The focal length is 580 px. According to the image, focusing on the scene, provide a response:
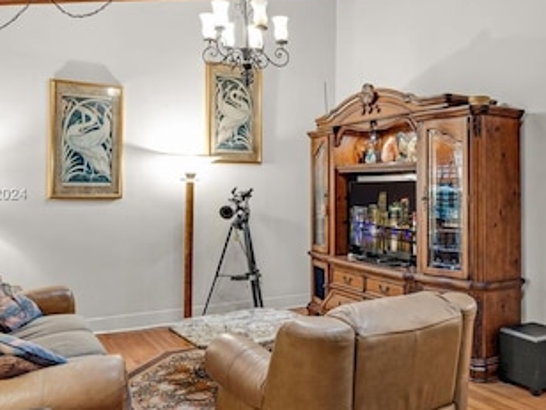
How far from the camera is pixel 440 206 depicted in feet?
14.5

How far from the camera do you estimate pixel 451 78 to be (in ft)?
16.7

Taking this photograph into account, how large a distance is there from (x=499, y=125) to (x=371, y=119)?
132 cm

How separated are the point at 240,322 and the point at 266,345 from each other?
2.94 ft

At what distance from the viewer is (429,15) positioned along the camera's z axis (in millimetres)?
5364

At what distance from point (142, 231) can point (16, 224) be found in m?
1.10

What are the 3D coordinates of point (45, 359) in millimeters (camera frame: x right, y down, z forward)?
(-949, 657, 2679)

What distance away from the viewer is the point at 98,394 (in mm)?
2565

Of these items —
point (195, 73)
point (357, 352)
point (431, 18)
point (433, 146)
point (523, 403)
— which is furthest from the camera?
point (195, 73)

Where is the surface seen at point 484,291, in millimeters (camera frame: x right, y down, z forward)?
(1552, 637, 4054)

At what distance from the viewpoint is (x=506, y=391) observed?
3873 millimetres

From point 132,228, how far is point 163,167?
69cm

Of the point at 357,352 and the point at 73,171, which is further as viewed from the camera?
the point at 73,171

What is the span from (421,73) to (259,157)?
205 cm

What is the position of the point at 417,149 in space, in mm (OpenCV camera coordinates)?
(1188, -451, 4602)

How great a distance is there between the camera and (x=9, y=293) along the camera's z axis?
163 inches

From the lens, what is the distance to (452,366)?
254cm

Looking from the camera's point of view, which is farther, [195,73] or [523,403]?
[195,73]

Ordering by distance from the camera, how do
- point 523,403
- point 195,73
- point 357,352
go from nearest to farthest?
1. point 357,352
2. point 523,403
3. point 195,73

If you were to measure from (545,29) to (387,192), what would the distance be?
209 cm

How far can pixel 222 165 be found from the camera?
255 inches

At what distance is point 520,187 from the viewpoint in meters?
4.25

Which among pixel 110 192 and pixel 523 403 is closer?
pixel 523 403
